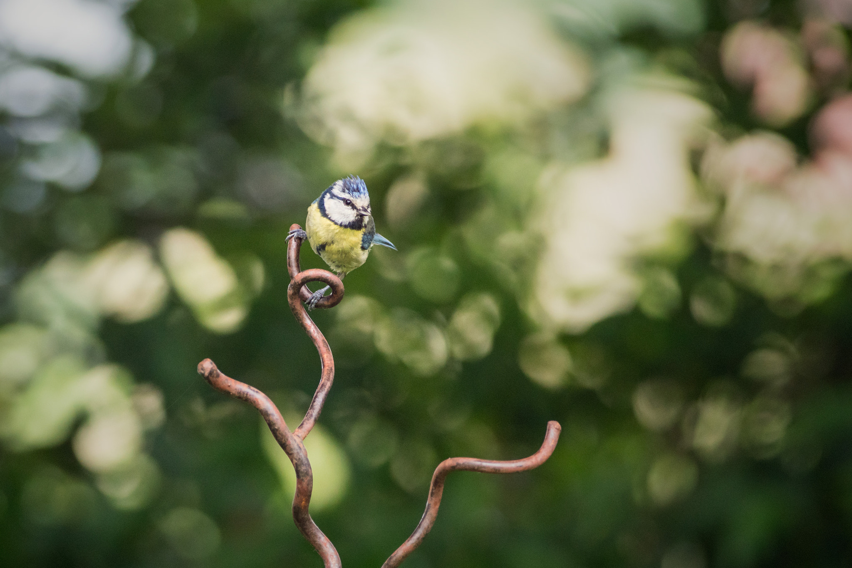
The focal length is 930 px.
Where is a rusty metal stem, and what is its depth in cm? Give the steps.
Pixel: (309, 325)
Opposite edges: (297, 225), (304, 438)
Apparent span = sqrt((304 - 297)^2 + (438 - 225)^2) = 213 px
True span ≈ 13.1 cm
Depth = focal length * true span / apparent span = 930 * 13.1 / 213 = 57.2 cm
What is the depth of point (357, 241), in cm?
64.6
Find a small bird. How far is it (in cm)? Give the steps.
Pixel: (342, 228)
Opposite edges: (313, 308), (353, 175)
Apparent span = sqrt((353 - 313)^2 + (308 - 175)^2) = 139 px
True span ≈ 9.7 cm
Depth = focal length * true span / apparent span = 930 * 9.7 / 139 = 64.9 cm
